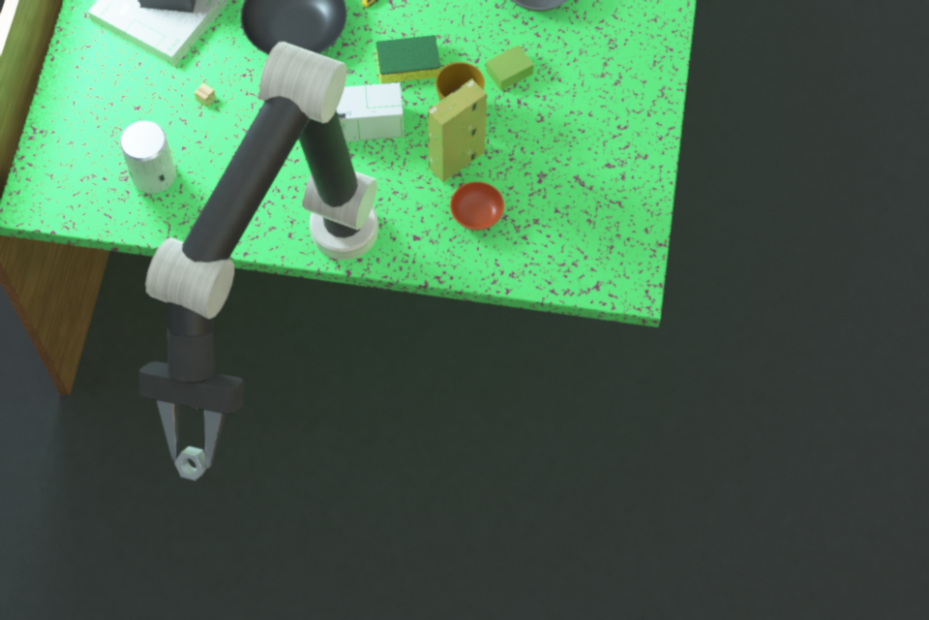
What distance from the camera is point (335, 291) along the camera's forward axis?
340.4cm

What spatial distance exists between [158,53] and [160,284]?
2.411 feet

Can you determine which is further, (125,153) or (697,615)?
(697,615)

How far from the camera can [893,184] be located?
11.557ft

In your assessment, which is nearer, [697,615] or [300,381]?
[697,615]

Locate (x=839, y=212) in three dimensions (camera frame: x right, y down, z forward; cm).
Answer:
(77.9, -20.2, 349.2)

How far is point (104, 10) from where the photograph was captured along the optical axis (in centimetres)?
284.5

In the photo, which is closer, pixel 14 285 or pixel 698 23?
pixel 14 285

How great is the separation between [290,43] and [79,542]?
103.7cm

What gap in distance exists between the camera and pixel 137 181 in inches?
106.07

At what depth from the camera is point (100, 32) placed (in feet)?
9.389

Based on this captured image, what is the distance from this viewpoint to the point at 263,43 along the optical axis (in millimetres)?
2839

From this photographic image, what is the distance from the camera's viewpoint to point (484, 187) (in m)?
2.711

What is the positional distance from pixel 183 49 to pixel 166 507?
89.7 cm

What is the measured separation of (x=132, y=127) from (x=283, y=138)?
0.543m

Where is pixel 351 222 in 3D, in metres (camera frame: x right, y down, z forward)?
(-0.172, -0.134, 2.565)

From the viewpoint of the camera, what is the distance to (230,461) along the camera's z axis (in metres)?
3.241
